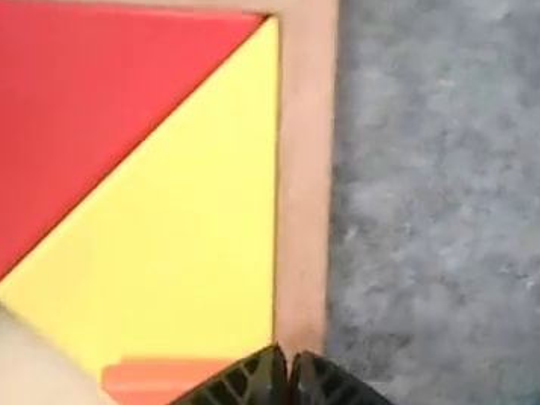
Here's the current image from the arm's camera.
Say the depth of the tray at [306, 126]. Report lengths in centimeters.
12.8 cm, roughly.
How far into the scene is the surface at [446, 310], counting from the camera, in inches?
5.4 in or so.
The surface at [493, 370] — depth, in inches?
5.5 in, roughly.
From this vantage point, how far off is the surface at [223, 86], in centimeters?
I'd say 12.7 cm.
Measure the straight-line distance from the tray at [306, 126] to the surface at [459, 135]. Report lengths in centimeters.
Looks like 3.1 cm.
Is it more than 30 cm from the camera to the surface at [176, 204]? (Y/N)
N
